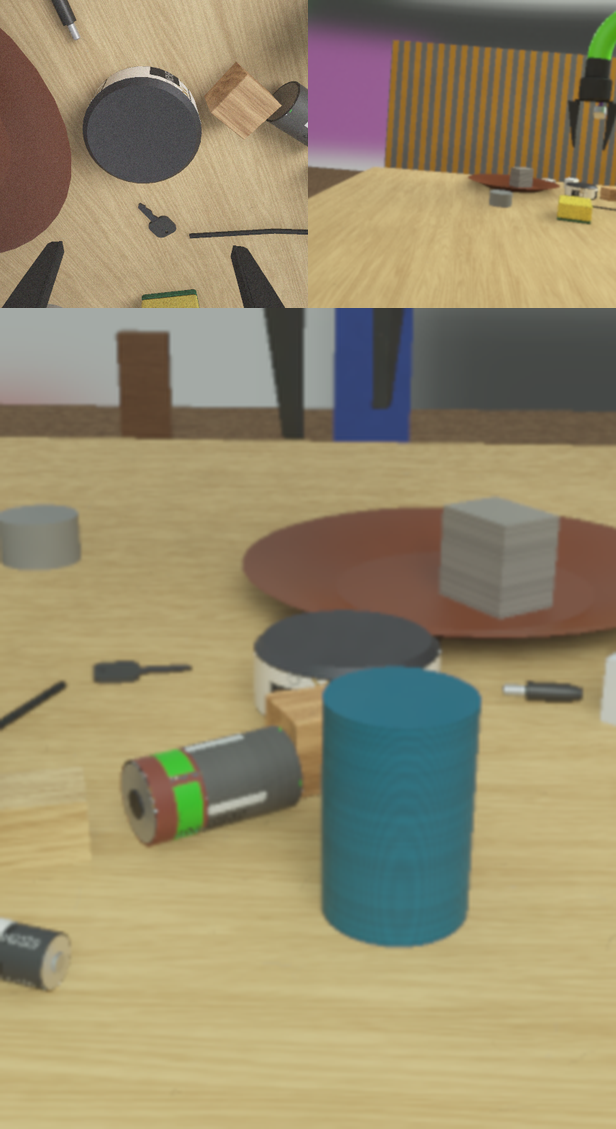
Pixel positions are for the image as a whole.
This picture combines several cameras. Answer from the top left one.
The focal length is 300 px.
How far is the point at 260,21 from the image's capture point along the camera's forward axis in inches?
8.05

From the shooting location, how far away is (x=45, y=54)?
0.217 meters

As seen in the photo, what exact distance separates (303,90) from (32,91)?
18.8 cm

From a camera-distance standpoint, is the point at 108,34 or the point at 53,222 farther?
the point at 53,222

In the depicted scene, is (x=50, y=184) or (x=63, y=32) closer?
(x=63, y=32)

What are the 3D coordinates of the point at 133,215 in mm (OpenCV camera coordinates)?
(-20, 61, 296)

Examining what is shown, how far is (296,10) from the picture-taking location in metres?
0.201

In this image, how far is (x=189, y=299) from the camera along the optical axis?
0.344 m

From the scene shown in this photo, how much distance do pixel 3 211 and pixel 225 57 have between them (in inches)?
9.39

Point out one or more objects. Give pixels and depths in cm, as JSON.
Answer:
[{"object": "can", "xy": [142, 125], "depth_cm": 20.7}, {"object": "block", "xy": [240, 101], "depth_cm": 19.9}, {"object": "plug", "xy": [63, 7], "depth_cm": 19.2}, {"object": "key", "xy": [158, 223], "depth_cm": 29.7}]

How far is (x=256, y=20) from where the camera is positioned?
204mm

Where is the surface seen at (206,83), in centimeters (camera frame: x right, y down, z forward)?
(3.9, -5.3, 22.7)

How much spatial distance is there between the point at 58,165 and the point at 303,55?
0.203 meters

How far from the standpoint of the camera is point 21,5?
201mm

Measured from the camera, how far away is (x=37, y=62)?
220 millimetres

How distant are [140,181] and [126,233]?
3.98 inches

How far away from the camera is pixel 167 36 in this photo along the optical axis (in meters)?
0.210
